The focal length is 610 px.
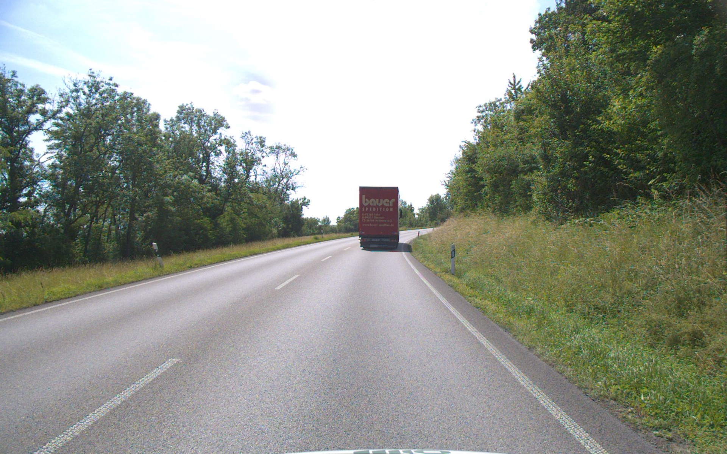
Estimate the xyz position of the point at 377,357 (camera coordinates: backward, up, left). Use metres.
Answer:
(-7.24, -1.51, -0.10)

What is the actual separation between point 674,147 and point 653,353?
7111 millimetres

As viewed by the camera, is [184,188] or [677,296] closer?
[677,296]

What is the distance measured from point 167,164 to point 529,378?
200ft

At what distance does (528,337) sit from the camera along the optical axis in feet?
27.9

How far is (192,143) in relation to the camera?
76730mm

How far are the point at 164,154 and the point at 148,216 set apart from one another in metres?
7.18

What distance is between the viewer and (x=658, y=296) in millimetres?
9010

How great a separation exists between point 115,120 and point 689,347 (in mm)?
51364

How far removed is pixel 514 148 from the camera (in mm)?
31278

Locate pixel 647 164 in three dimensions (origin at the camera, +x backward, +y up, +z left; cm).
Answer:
(-1506, 138, -685)

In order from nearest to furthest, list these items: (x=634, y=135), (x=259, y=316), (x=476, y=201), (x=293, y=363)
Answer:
(x=293, y=363), (x=259, y=316), (x=634, y=135), (x=476, y=201)

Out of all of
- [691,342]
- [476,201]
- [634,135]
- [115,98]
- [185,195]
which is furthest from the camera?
[185,195]

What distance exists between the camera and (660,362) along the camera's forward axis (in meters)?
6.14

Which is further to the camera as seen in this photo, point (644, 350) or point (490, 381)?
point (644, 350)

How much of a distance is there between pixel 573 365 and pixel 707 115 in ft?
24.1

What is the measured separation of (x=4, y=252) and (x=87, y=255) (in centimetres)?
1247

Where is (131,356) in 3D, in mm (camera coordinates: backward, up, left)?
(-7268, -1510, 2825)

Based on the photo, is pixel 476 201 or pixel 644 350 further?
pixel 476 201

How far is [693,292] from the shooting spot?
8.52 metres

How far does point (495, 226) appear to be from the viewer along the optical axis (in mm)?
26715

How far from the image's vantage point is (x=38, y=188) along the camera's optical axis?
45.7 m

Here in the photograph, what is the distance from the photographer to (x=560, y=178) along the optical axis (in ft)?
68.8
